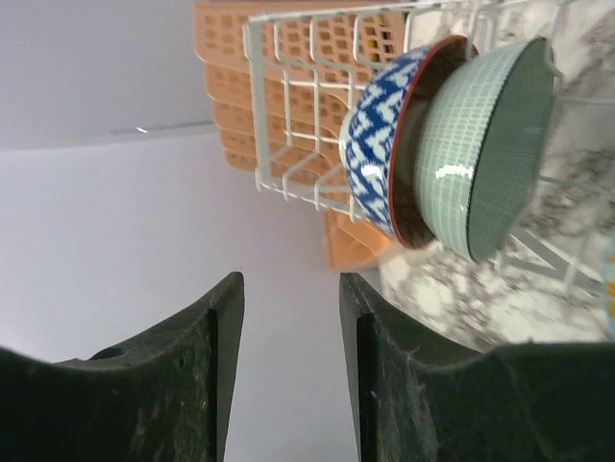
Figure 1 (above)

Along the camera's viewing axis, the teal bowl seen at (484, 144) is 15.1 centimeters out.
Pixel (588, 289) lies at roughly 24.5 centimeters from the camera.
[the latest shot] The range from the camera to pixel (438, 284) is 46.6 centimeters.
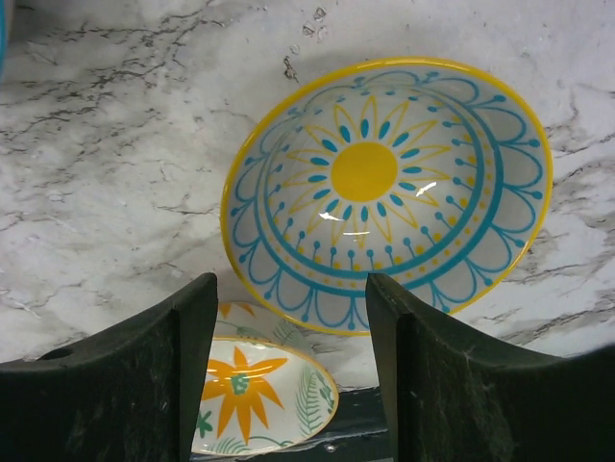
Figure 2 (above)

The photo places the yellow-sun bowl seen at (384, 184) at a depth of 18.4 centimeters.
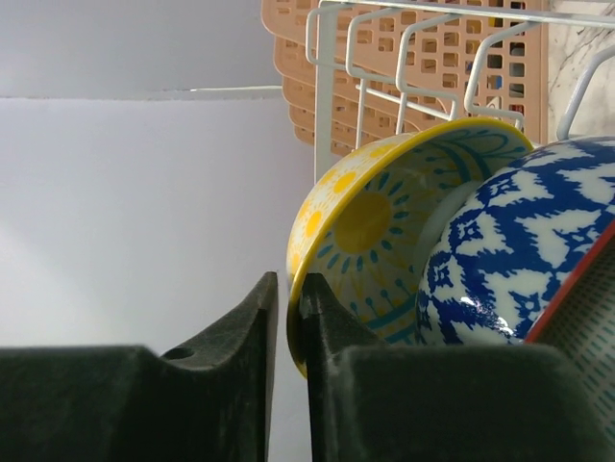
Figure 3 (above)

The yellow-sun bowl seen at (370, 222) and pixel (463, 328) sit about 9.3 centimeters from each other.
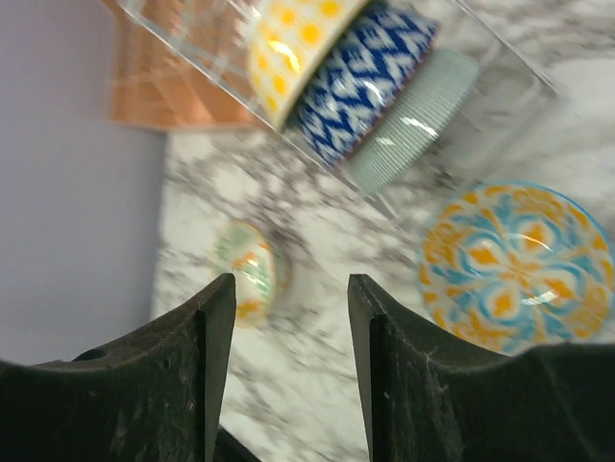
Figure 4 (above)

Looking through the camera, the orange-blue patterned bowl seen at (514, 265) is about 28.5 centimeters away.
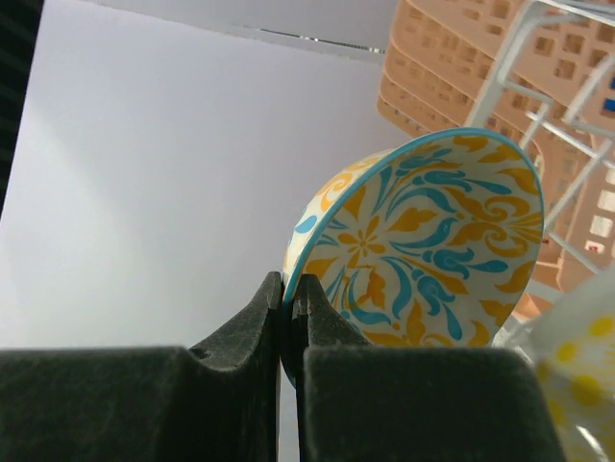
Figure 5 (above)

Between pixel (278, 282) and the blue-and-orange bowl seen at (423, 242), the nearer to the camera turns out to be pixel (278, 282).
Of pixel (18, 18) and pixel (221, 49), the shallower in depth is pixel (221, 49).
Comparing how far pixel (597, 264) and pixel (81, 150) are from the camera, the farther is pixel (81, 150).
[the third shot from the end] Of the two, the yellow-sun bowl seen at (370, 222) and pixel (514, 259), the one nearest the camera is pixel (514, 259).
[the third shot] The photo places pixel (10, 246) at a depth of 71.9 centimeters.
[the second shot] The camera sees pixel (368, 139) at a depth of 17.1 centimeters.
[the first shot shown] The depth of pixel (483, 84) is 15.5 centimeters.
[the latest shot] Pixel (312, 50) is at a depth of 63.7 centimeters.
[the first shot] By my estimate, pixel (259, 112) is 36.4 centimeters from the camera.
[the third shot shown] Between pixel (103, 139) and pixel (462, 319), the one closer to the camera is pixel (462, 319).
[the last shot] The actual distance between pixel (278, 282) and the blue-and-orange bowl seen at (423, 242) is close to 9.2 centimeters.
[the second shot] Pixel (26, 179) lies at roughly 18.2 centimeters from the camera.
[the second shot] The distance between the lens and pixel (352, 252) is 19.1 centimeters.
